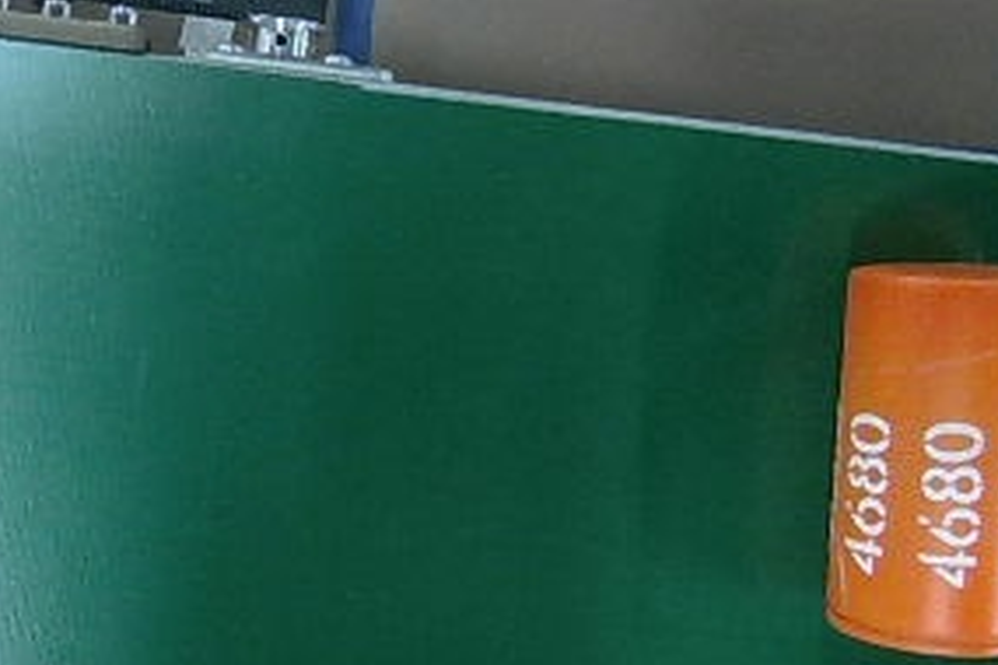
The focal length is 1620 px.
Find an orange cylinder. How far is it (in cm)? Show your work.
Location: (957, 348)
Edges: (936, 651), (962, 267)
Size in pixels = √((962 − 936)² + (651 − 267)²) = 385 px
Actual size ≈ 8.1 cm
Distance = focal length × actual size ÷ size in pixels = 1620 × 8.1 ÷ 385 = 34.1 cm
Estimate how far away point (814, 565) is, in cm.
37.8
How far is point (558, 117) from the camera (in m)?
0.36
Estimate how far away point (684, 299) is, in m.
0.37
